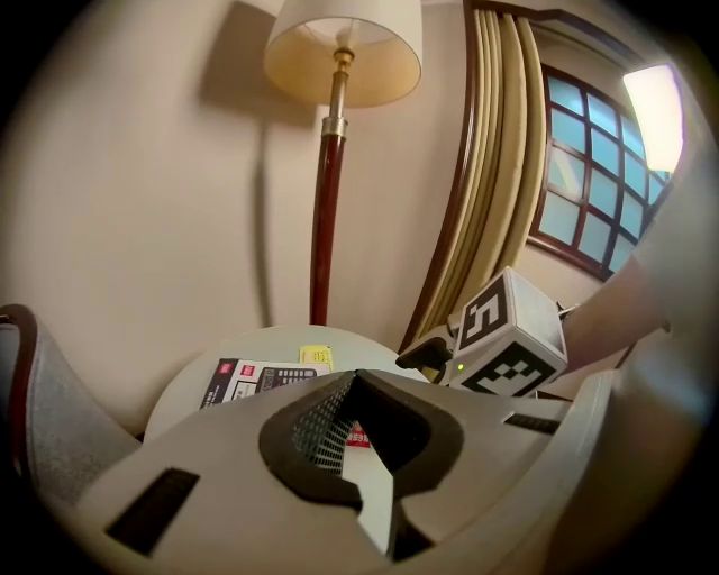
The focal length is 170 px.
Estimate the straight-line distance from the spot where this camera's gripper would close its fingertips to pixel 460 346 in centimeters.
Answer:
8.0

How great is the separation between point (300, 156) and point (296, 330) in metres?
0.678

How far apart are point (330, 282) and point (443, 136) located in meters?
0.847

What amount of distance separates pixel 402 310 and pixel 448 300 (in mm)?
214

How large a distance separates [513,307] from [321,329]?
15.21 inches

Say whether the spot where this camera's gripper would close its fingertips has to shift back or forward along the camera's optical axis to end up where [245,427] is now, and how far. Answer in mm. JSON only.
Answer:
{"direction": "back", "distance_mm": 71}

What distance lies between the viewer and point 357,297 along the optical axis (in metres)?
0.866

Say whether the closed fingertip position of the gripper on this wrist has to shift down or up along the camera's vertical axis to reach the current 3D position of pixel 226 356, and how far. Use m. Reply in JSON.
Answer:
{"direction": "down", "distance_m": 0.085}

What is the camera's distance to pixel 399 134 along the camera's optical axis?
54.1cm

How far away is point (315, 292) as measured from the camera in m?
0.538

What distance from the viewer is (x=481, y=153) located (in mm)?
454

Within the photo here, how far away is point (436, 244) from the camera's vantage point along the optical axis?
612 millimetres

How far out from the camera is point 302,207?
0.719 metres

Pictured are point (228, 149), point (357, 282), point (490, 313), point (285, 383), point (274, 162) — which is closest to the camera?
point (490, 313)

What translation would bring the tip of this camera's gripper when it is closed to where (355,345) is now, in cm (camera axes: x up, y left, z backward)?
(-9.0, 0.9, -27.4)

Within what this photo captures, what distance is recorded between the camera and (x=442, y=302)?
721mm

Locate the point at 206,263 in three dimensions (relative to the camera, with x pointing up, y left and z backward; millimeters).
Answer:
(66, 474, -433)

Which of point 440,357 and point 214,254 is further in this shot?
point 214,254

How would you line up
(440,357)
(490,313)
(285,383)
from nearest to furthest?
1. (490,313)
2. (440,357)
3. (285,383)

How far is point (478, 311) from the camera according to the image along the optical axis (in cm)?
13.0

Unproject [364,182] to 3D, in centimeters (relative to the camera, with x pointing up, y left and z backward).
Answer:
(44.5, -3.7, -67.7)

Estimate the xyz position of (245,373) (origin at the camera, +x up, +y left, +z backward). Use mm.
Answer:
(-140, 172, -220)

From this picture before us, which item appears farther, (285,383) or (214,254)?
(214,254)

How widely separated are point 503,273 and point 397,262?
0.604 m

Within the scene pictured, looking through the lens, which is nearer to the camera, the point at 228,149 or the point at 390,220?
the point at 228,149

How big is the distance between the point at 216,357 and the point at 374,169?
2.660ft

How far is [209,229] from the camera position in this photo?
41.0cm
